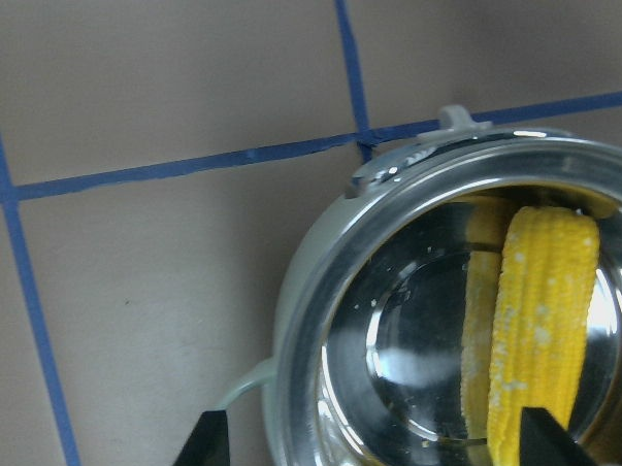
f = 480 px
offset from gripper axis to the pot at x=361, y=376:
0.01 m to the right and 0.04 m down
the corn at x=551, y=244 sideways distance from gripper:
0.11 m to the right
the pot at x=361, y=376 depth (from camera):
0.30 m
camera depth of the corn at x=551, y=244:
0.26 m
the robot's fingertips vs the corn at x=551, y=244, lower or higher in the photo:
lower
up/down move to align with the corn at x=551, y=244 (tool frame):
0.05 m up
